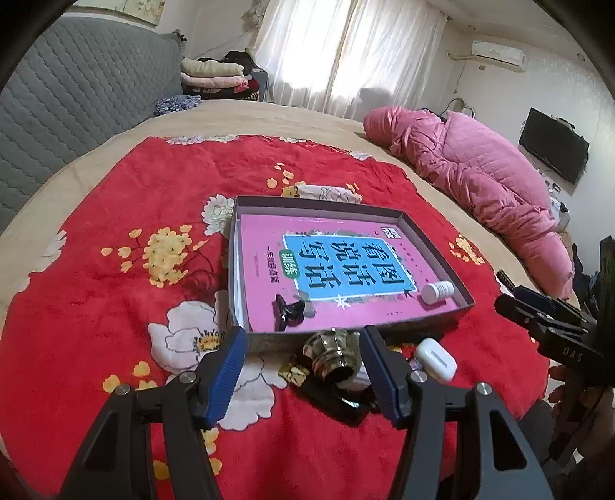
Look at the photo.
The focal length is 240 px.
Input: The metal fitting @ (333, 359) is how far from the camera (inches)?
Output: around 6.7 in
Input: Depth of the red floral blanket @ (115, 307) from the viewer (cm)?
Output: around 17.7 cm
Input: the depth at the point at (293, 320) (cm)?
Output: around 22.5 cm
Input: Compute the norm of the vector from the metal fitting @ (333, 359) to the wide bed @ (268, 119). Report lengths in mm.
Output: around 1116 mm
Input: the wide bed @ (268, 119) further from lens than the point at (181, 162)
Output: yes
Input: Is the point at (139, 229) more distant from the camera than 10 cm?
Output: yes
